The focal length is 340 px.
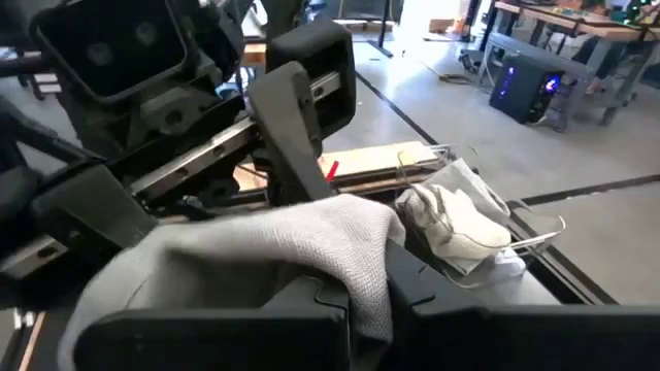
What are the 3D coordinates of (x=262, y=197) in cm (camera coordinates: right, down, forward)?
(-12.1, 2.8, 62.2)

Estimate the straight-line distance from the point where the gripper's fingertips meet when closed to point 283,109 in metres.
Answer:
0.06

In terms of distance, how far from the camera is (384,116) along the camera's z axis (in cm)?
293.7

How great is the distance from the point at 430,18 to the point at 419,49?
0.61 meters

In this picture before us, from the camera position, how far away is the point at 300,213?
0.287 feet

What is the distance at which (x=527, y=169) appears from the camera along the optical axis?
7.873 ft

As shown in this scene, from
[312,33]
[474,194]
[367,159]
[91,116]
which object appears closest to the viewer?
[91,116]

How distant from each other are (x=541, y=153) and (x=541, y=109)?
0.61 m

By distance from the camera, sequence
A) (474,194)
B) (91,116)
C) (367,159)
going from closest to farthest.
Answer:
(91,116), (474,194), (367,159)

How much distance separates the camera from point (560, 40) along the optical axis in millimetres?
3032

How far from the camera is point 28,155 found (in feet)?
1.44

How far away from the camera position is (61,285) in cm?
14.2

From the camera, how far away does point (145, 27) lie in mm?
129

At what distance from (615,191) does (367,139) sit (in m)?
1.73

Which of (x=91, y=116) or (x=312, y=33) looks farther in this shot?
(x=312, y=33)

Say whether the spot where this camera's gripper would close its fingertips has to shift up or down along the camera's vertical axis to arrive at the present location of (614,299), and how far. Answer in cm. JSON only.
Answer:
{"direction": "down", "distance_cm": 52.3}

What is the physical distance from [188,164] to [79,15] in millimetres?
65

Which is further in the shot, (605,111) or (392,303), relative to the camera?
(605,111)

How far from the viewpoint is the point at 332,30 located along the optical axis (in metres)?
0.16

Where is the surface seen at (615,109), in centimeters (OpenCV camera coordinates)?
(269.7, -67.7, 310.9)

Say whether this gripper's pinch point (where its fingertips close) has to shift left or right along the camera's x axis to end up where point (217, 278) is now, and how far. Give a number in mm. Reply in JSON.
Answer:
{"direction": "left", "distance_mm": 44}

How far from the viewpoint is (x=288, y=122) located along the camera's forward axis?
138mm

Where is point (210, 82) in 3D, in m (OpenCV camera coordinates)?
(-0.054, -0.046, 0.154)

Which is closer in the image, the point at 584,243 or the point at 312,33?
the point at 312,33

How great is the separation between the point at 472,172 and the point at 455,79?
3607mm

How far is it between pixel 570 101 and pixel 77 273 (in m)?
3.62

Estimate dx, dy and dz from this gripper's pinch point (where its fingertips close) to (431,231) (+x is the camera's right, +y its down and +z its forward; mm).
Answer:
(158, 62, 434)
